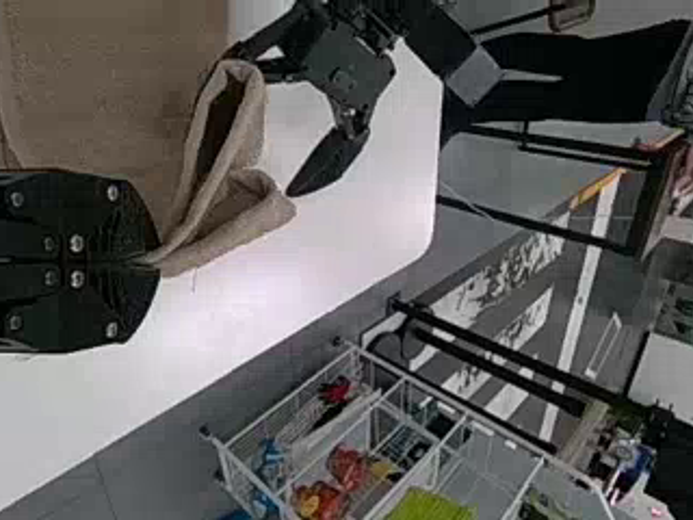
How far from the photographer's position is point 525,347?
4397 millimetres

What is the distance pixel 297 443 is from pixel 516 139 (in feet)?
4.70

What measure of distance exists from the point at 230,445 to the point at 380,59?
1.73 meters

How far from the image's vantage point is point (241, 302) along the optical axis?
0.51 meters

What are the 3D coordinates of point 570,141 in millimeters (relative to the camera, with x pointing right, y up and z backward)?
(791, 420, -1713)

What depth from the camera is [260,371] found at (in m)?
1.81

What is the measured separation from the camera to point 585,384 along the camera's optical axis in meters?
1.90

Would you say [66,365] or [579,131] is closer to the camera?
[66,365]

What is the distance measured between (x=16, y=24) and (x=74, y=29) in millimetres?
37

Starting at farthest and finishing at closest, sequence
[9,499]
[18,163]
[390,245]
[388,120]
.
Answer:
[390,245] → [388,120] → [9,499] → [18,163]

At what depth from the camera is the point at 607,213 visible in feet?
16.68

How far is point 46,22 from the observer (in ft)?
0.97

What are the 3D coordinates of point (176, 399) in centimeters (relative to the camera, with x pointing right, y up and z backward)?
(-18.1, -14.8, -48.6)

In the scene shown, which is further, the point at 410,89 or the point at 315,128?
the point at 410,89

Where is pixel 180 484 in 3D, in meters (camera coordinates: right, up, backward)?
(-0.606, -0.818, -1.673)

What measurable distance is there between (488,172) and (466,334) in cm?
111.8

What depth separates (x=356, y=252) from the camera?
0.64 meters

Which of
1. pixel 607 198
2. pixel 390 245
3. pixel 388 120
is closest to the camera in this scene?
pixel 388 120

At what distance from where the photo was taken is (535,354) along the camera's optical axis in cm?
471.4

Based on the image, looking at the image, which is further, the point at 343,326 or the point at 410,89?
the point at 343,326

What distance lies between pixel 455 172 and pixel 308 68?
2300 mm

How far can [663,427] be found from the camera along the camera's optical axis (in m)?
1.67

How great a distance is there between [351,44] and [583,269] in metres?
5.36
